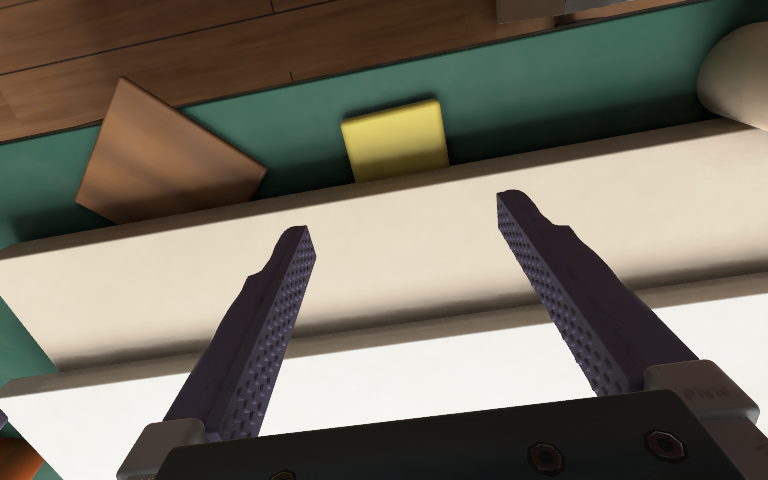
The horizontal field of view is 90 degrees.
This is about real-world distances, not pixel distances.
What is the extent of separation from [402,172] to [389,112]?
4.6cm

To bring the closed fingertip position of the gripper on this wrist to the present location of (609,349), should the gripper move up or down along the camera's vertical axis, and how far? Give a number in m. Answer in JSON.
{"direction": "down", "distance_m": 0.028}

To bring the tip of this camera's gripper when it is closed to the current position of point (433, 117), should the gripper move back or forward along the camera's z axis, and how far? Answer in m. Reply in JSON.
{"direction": "forward", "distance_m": 0.116}

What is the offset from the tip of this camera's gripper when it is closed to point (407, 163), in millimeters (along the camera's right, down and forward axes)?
(10, -53, 132)

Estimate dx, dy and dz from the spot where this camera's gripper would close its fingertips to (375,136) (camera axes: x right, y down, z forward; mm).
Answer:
(-14, -72, 122)

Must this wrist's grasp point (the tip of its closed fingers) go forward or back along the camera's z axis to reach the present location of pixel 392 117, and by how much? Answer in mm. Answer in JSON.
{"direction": "forward", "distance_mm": 116}

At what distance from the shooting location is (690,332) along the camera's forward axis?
11.98 inches

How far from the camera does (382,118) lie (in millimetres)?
284

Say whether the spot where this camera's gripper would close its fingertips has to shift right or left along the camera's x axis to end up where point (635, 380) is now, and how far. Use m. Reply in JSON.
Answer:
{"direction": "right", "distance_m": 0.039}

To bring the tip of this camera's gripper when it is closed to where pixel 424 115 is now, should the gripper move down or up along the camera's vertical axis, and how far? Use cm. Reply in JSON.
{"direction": "up", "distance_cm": 8.5}

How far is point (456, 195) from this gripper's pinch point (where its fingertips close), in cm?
12.3

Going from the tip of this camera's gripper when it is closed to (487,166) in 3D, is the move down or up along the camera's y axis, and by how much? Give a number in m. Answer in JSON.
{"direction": "up", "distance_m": 0.049}

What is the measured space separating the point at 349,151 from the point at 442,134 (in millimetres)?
72

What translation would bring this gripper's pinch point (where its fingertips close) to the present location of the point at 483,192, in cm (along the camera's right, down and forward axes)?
(6.4, -2.8, 11.0)

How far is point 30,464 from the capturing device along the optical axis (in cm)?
46.4

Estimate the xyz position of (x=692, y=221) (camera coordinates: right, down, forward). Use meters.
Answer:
(0.230, -0.014, 0.288)

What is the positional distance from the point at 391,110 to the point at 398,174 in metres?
0.05

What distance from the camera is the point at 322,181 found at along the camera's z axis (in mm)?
317

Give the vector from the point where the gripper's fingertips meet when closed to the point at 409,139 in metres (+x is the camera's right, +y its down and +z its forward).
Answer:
(0.011, -0.070, 0.123)

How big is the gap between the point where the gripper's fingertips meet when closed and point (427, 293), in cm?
16.2
